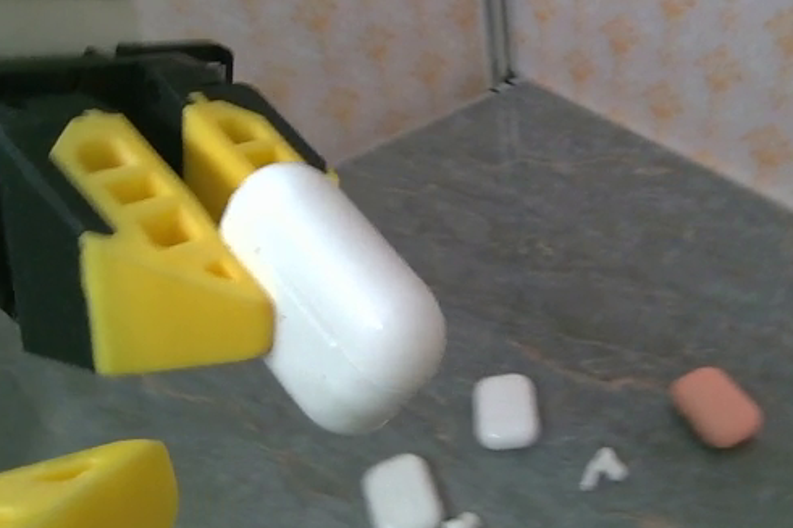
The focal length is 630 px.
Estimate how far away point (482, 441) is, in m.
0.454
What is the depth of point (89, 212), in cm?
12.6
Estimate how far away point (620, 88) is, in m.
0.789
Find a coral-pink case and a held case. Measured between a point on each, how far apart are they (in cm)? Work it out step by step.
Coral-pink case: pixel (714, 404), depth ≈ 44.6 cm
Held case: pixel (336, 301), depth ≈ 12.8 cm
Difference in the image plane ≈ 22.0 cm
Depth difference = 44.6 − 12.8 = 31.8 cm
Distance = √(difference in the image plane² + depth difference²) = √(22.0² + 31.8²) = 38.7 cm
